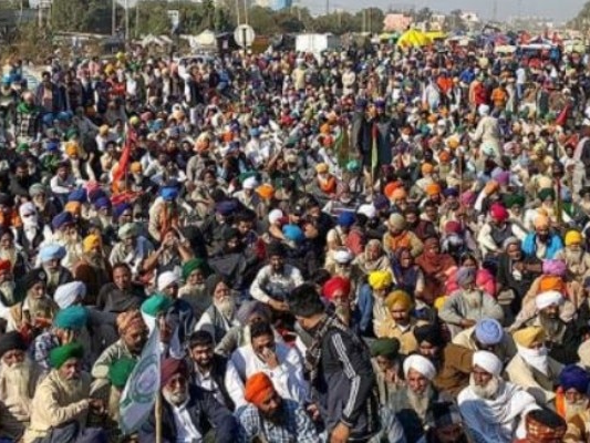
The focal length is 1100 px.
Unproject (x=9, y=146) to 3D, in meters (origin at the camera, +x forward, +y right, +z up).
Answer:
(14.88, -3.88, 1.02)

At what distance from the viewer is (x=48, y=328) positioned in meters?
6.60

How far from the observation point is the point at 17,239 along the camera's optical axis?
9.52m

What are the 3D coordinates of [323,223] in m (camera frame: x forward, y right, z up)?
(9.71, 0.25, -0.01)

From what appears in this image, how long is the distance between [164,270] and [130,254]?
782 millimetres

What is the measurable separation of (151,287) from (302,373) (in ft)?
7.74

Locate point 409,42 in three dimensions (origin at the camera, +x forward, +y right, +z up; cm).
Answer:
(3945, 408, 640)

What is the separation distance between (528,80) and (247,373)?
21920 millimetres

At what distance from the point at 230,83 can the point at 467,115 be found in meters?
9.64

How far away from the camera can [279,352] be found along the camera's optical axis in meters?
5.82

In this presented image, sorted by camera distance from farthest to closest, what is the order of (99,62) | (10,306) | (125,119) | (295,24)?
(295,24)
(99,62)
(125,119)
(10,306)

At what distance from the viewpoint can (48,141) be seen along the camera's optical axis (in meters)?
15.2

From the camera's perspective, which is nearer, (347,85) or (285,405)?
(285,405)

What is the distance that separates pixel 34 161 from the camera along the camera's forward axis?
12747 mm

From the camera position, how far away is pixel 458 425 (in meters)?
5.42

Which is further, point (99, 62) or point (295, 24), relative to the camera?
point (295, 24)

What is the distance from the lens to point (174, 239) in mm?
8653

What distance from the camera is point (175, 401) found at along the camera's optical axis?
5203 mm

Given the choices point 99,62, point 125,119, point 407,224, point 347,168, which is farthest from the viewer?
point 99,62

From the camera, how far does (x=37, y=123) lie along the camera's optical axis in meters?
17.0

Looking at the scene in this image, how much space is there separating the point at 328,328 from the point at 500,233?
4.43 metres

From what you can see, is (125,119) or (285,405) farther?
(125,119)

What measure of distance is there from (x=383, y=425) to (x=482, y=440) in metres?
0.62
